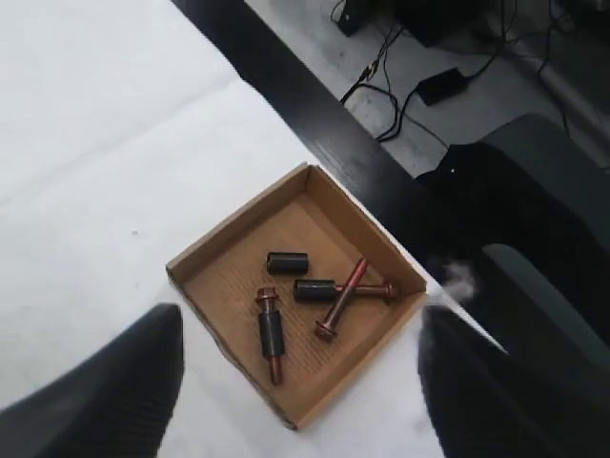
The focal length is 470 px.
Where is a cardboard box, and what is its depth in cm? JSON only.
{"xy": [303, 214], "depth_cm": 44.5}
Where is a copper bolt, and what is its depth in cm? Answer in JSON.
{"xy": [325, 328], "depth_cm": 38.8}
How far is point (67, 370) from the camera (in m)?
0.350
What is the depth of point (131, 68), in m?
0.466
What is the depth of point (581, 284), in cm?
84.2
